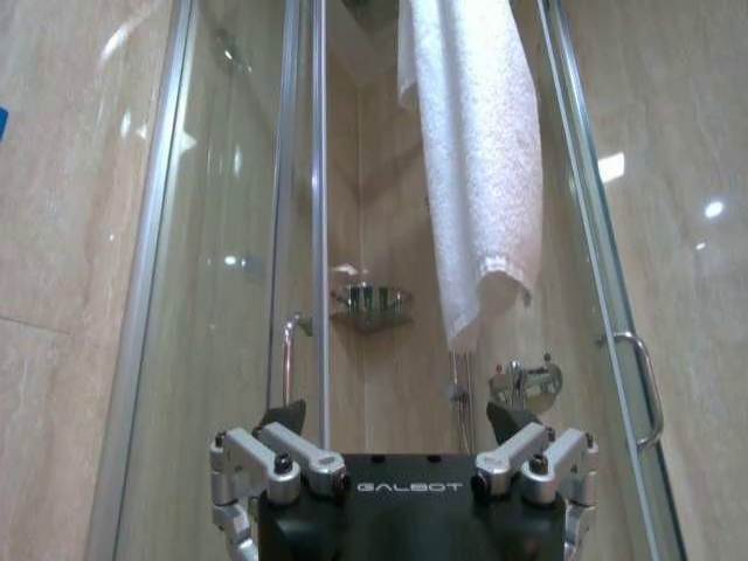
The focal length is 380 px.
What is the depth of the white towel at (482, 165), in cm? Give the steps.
Physical size ≈ 14.6 cm
Edges: (427, 177), (540, 154)
Size in pixels = √((540 − 427)² + (177 − 154)²) = 115 px
Distance = focal length × physical size ÷ size in pixels = 380 × 14.6 ÷ 115 = 48.2 cm
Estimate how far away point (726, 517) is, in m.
0.816
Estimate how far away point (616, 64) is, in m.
1.195
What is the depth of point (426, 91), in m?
0.542
